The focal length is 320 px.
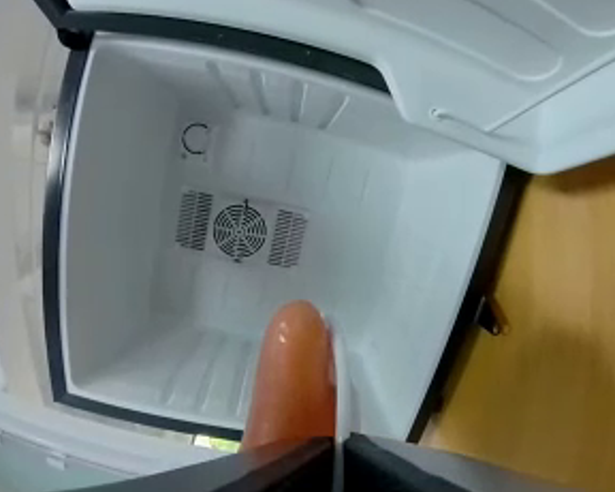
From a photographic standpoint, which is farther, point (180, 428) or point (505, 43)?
point (180, 428)

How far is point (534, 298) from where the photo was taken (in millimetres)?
269

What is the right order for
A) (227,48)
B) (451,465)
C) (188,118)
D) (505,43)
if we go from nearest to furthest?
(451,465)
(505,43)
(227,48)
(188,118)

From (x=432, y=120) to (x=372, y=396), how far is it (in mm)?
384

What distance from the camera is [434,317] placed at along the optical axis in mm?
351

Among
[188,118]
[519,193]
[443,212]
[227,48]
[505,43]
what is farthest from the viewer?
[188,118]

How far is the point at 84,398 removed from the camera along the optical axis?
317 mm

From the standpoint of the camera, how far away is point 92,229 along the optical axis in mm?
319

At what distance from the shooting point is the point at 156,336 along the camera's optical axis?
1.508ft

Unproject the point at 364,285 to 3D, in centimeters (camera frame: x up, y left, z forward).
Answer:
(-6.6, -9.5, 53.0)

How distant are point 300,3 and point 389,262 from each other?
402mm

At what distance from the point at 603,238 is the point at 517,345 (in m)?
0.135

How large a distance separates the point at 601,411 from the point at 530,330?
0.351 feet

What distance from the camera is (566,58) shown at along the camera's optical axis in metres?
0.150

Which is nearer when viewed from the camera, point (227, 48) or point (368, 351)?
point (227, 48)

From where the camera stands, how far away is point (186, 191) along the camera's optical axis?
485mm

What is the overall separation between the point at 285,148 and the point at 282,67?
0.725 ft

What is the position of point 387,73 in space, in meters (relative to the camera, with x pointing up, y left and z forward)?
(0.114, -0.050, 0.196)

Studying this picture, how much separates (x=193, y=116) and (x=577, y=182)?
491mm

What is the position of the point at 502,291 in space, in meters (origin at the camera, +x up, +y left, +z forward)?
(-0.048, -0.217, 0.316)

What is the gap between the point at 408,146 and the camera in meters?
0.407

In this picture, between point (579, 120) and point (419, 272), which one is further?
point (419, 272)

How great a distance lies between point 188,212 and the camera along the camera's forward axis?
1.613ft
